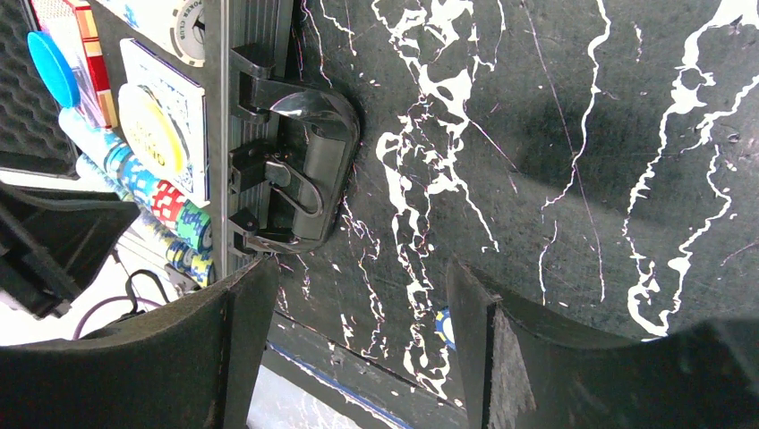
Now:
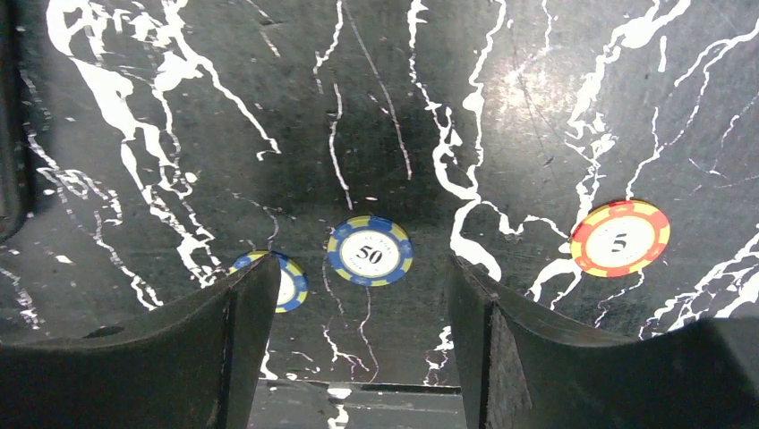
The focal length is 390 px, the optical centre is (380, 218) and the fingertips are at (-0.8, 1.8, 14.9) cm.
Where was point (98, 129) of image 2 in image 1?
[383, 203]
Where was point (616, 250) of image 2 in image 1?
out of view
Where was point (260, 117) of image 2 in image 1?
[491, 225]
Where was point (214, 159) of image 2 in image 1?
[450, 241]
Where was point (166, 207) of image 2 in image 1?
[408, 260]
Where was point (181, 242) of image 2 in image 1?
[410, 283]
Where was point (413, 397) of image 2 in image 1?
out of view
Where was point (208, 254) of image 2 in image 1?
[426, 297]
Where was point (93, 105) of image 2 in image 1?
[385, 190]
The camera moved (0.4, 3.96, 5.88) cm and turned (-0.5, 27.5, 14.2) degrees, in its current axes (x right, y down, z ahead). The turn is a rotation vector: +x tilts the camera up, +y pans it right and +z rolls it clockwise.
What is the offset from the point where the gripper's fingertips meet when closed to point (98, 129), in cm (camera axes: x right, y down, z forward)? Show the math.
In image 1: (383, 203)
Lens distortion: small
Without the rotation = (383, 203) rotated by (0.5, -27.5, -14.2) degrees = (178, 223)
Parallax in y = 223 − 129 = 94 px
Pixels from centre = 223 − 218 = 5 px
Depth = (focal length × move down − pixels from centre × move ahead) / parallax = (390 × 3.96 − 5 × 5.88) / 94 = (1544.4 − 29.4) / 94 = 1515 / 94 = 16.1 cm
Right of the camera ≈ -11.8 cm
Down from the camera ≈ -3.8 cm
From the fingertips = (right, down, depth) − fingertips = (-11.8, -3.8, 16.1) − (-0.8, 1.8, 14.9) = (-11.0, -5.6, 1.2) cm
Between the fingers? no
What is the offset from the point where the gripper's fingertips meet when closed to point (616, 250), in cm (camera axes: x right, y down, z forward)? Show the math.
In image 1: out of view, so can't triangulate
Depth ≈ 17.1 cm
Right of the camera ≈ 10.5 cm
Down from the camera ≈ 1.4 cm
From the fingertips = (right, down, depth) − fingertips = (10.5, 1.4, 17.1) − (-0.8, 1.8, 14.9) = (11.3, -0.4, 2.2) cm
Between the fingers? no
